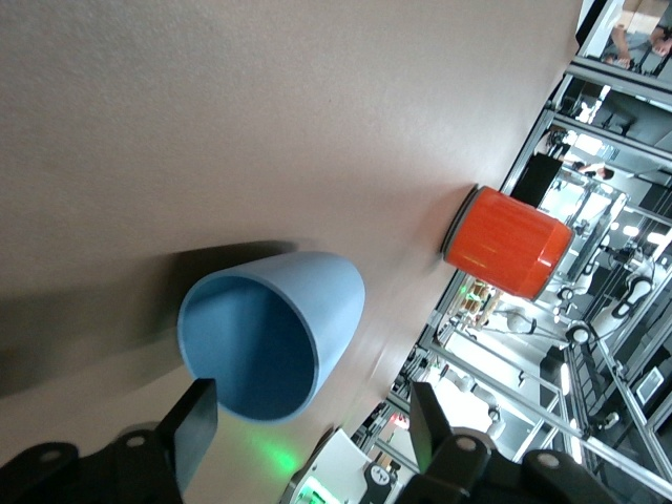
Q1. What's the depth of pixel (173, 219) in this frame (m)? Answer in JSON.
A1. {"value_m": 0.168}

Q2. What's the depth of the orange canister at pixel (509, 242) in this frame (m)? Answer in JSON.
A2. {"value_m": 0.771}

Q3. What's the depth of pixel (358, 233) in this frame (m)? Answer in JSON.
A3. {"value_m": 0.371}

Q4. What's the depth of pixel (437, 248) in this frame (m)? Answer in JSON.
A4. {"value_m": 0.812}

